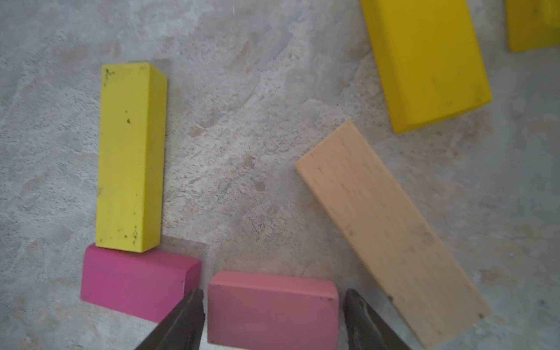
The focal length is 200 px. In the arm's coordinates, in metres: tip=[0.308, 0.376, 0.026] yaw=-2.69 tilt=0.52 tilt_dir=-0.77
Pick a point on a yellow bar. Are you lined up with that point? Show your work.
Yellow bar: pixel (430, 66)
Spot straight below the gripper: (272, 297)
Error right in the picture ~ 0.064 m
Error up in the picture ~ 0.096 m
Picture right, in the arm's axes = (cos(yaw), sin(yaw)) = (cos(-2.69), sin(-2.69)) = (-0.900, -0.436)
Picture up, in the arm's axes = (-sin(yaw), cos(yaw)) = (0.436, -0.900)
Move = error right * picture right + error up * picture up = 0.064 * (-0.900, -0.436) + 0.096 * (0.436, -0.900) = (-0.016, -0.114) m
Target = tip + move = (0.308, 0.376) + (-0.016, -0.114) = (0.292, 0.262) m
Length of the move = sqrt((-0.016)**2 + (-0.114)**2) = 0.115 m
Lined up (within 0.02 m)? 0.115 >= 0.02, so no
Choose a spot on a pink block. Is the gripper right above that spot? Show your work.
Pink block: pixel (267, 311)
Spot straight below the gripper: (272, 297)
Error right in the picture ~ 0.000 m
Error up in the picture ~ -0.001 m
Picture right, in the arm's axes = (cos(yaw), sin(yaw)) = (cos(-2.69), sin(-2.69)) = (-0.900, -0.436)
Picture up, in the arm's axes = (-sin(yaw), cos(yaw)) = (0.436, -0.900)
Move = error right * picture right + error up * picture up = 0.000 * (-0.900, -0.436) + (-0.001) * (0.436, -0.900) = (0.000, 0.001) m
Target = tip + move = (0.308, 0.376) + (0.000, 0.001) = (0.308, 0.377) m
Length of the move = sqrt(0.000**2 + 0.001**2) = 0.001 m
Lined up (within 0.02 m)? 0.001 < 0.02, so yes
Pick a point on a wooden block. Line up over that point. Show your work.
Wooden block: pixel (407, 259)
Spot straight below the gripper: (272, 297)
Error right in the picture ~ 0.057 m
Error up in the picture ~ 0.022 m
Picture right, in the arm's axes = (cos(yaw), sin(yaw)) = (cos(-2.69), sin(-2.69)) = (-0.900, -0.436)
Picture up, in the arm's axes = (-sin(yaw), cos(yaw)) = (0.436, -0.900)
Move = error right * picture right + error up * picture up = 0.057 * (-0.900, -0.436) + 0.022 * (0.436, -0.900) = (-0.042, -0.045) m
Target = tip + move = (0.308, 0.376) + (-0.042, -0.045) = (0.266, 0.331) m
Length of the move = sqrt((-0.042)**2 + (-0.045)**2) = 0.062 m
Lined up before the move (within 0.02 m)? 0.062 >= 0.02, so no
